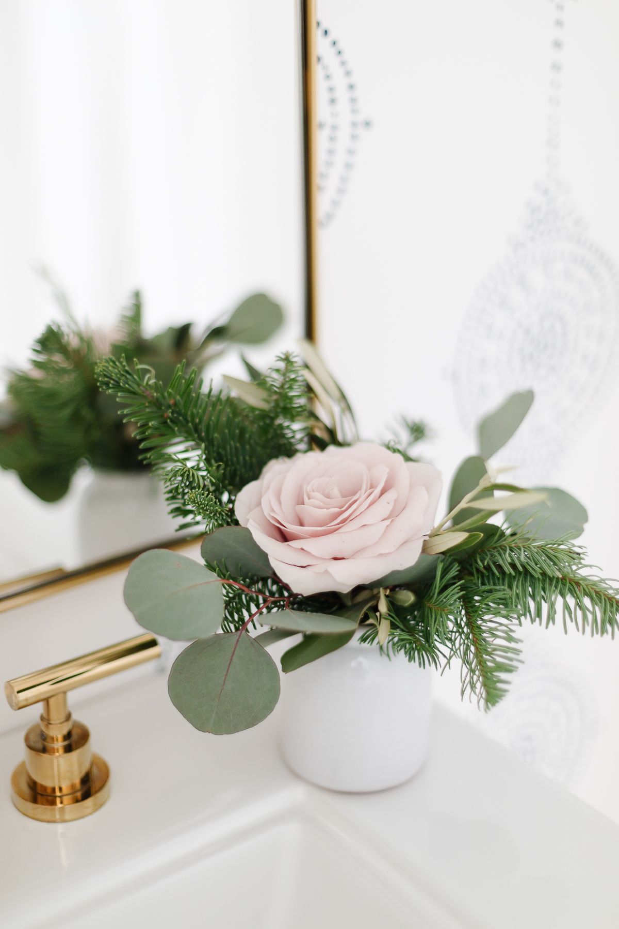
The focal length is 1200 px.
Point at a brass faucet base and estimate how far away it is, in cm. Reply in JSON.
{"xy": [63, 802], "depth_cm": 64.8}
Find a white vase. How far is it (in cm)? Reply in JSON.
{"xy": [355, 720], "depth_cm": 63.1}
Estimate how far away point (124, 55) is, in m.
0.68
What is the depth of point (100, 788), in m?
0.66
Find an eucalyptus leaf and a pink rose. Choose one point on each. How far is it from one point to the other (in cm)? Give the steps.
Eucalyptus leaf: pixel (225, 683), depth ≈ 55.5 cm
Pink rose: pixel (340, 515), depth ≈ 58.4 cm
Offset in the image plane ≈ 9.4 cm
Depth offset = 58.4 - 55.5 = 2.9 cm
Distance = √(offset in the image plane² + depth offset²) = √(9.4² + 2.9²) = 9.8 cm
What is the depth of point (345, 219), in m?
0.81
